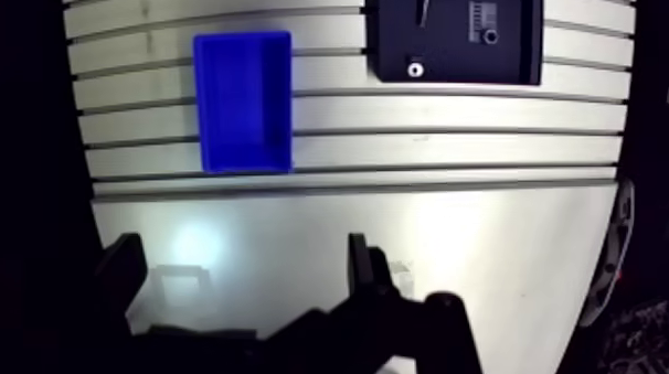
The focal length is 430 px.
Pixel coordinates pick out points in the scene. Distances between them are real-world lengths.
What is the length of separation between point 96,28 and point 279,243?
15.07 inches

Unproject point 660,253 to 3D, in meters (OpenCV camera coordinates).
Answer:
(1.797, 0.351, 1.793)

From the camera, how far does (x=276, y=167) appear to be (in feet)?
1.622

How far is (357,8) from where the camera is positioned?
47.3cm

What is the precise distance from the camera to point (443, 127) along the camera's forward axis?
1.746 ft

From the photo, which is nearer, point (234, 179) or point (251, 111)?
point (251, 111)

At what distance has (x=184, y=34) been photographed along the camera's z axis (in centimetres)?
46.7

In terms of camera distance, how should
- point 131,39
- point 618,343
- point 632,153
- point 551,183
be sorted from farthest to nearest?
point 618,343 → point 632,153 → point 551,183 → point 131,39

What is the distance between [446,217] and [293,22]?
0.325 metres

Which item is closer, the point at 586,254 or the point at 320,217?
the point at 320,217

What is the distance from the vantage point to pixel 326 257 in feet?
1.915

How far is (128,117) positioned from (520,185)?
1.782 feet

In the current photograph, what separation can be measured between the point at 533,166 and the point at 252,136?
390 millimetres

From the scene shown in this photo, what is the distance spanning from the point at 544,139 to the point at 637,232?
1738mm

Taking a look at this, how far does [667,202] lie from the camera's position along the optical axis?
1674mm

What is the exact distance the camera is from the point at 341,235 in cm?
57.0

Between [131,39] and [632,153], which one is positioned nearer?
[131,39]

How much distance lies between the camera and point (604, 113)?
0.525m

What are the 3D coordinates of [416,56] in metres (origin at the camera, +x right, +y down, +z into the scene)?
(0.099, -0.156, 0.484)

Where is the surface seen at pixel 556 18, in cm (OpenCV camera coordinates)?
(29.5, -22.3, 47.1)

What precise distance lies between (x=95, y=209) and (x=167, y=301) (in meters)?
0.183

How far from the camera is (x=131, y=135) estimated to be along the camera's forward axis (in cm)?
51.3

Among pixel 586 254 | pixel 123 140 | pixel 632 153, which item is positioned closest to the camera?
pixel 123 140
